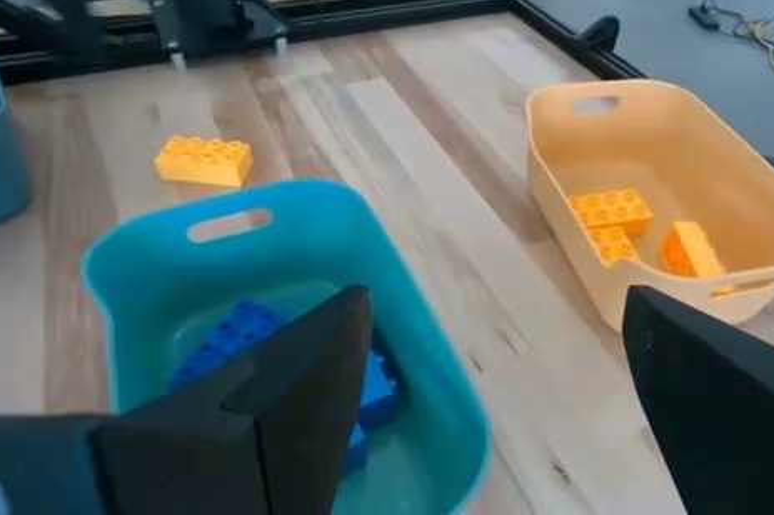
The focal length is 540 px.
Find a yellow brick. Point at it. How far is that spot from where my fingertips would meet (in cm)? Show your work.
Where the fingertips would meet: pixel (500, 309), depth ≈ 10.9 cm
Yellow brick: pixel (204, 162), depth ≈ 41.5 cm
Forward = object depth - fingertip depth = 41.5 - 10.9 = 30.6 cm
Right of the fingertips ≈ -20.0 cm
Down from the fingertips ≈ -6.2 cm
Total distance = sqrt(forward^2 + right^2 + down^2) = sqrt(30.6^2 + (-20.0)^2 + (-6.2)^2) = 37.1 cm
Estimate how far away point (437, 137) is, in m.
0.498
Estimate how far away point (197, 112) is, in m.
0.498
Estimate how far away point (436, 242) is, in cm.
40.1
